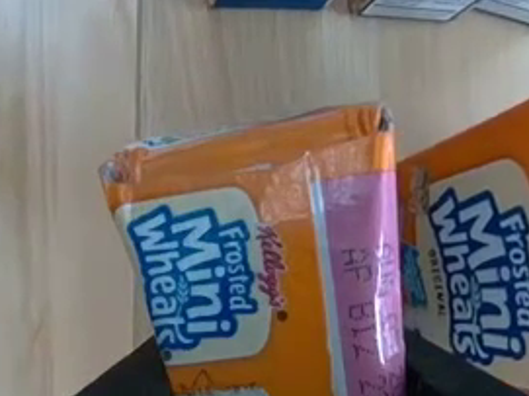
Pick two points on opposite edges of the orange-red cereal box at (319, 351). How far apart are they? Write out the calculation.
True size ≈ 3.2 cm
Endpoints: (165, 362), (403, 346)
Apparent size = sqrt((403 - 165)^2 + (362 - 346)^2) = 239 px
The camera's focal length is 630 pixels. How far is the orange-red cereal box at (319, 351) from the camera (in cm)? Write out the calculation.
Distance from the camera = focal length * true size / apparent size = 630 * 3.2 / 239 = 8.4 cm
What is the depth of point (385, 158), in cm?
8.2
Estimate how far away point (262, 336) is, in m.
0.082
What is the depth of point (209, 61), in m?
0.220
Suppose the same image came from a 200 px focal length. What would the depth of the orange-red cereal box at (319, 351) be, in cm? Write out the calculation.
Distance from the camera = focal length * true size / apparent size = 200 * 3.2 / 239 = 2.7 cm
